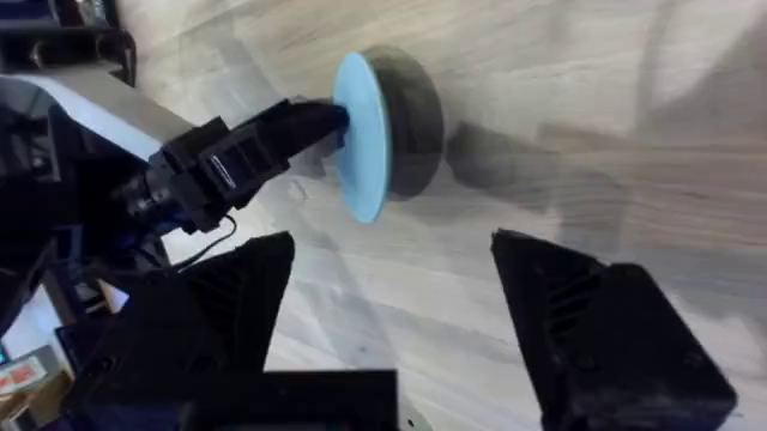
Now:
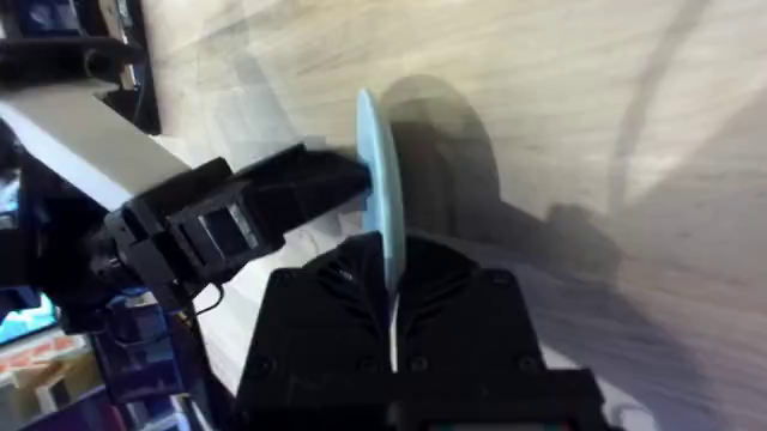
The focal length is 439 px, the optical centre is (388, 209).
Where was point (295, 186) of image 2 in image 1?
[294, 126]
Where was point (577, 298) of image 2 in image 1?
[497, 175]
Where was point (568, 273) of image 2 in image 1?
[490, 159]
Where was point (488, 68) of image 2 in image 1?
[425, 26]
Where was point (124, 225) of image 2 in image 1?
[164, 163]
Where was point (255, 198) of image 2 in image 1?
[266, 131]
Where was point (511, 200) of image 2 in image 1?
[448, 116]
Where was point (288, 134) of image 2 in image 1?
[273, 102]
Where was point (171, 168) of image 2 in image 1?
[185, 125]
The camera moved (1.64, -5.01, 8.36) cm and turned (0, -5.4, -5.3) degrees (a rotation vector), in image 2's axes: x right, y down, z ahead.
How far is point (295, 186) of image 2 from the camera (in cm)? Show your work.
In image 1: (294, 126)
Lens distortion: small
Without the rotation = (294, 126) rotated by (0, 5.4, 5.3) degrees = (344, 121)
Disparity in y = 121 − 186 = -65 px
Pixels from centre = 121 − 209 = -88 px
Depth = (focal length × move down − pixels from centre × move ahead) ÷ disparity = (439 × (-5.01) − (-88) × 8.36) ÷ (-65) = (-2199.39 − (-735.68)) ÷ (-65) = -1463.71 ÷ (-65) = 22.5 cm
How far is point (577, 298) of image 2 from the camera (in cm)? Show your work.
In image 1: (497, 175)
Lens distortion: small
Without the rotation = (497, 175) rotated by (0, 5.4, 5.3) degrees = (545, 186)
Disparity in y = 186 − 298 = -112 px
Pixels from centre = 186 − 209 = -23 px
Depth = (focal length × move down − pixels from centre × move ahead) ÷ disparity = (439 × (-5.01) − (-23) × 8.36) ÷ (-112) = (-2199.39 − (-192.28)) ÷ (-112) = -2007.11 ÷ (-112) = 17.9 cm
